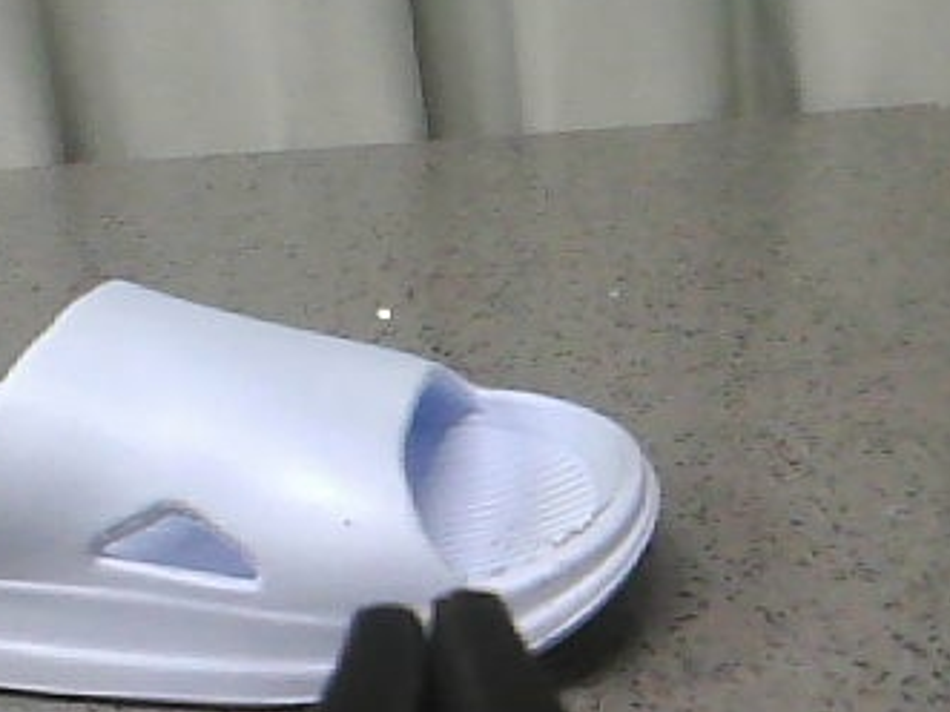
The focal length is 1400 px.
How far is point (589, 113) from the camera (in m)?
0.63
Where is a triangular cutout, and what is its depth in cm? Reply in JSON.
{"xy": [179, 538], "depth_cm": 26.4}
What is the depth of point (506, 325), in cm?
42.9
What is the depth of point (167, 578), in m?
0.26
